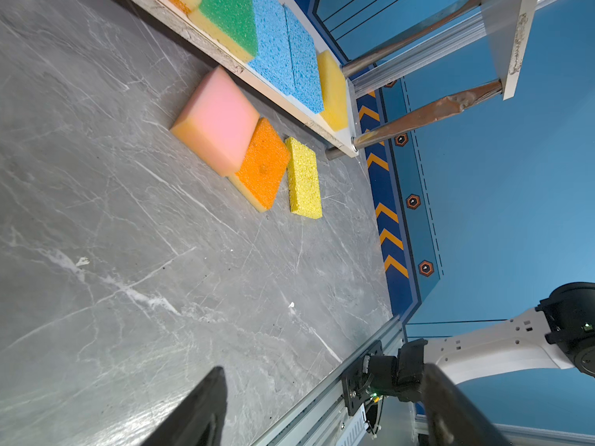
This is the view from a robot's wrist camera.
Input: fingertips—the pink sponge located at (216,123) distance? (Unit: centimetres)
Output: 27.8 centimetres
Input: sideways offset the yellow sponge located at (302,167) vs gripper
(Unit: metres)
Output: Left: 0.034 metres
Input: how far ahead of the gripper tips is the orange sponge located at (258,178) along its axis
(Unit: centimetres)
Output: 27.6 centimetres
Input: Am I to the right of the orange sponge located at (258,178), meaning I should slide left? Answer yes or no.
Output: Yes
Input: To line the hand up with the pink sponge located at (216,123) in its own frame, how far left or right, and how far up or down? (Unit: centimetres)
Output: Left: 11.5 centimetres and up: 5.7 centimetres
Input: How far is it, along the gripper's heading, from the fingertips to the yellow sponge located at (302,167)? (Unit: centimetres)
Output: 39.1 centimetres
